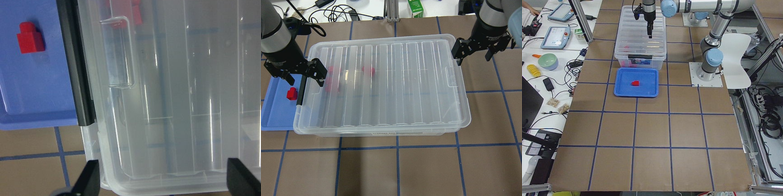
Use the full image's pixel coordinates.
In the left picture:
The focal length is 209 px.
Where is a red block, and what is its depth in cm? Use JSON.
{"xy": [30, 38], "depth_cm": 39.1}
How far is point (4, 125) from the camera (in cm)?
42.9
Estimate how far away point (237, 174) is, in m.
0.128
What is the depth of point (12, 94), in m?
0.442
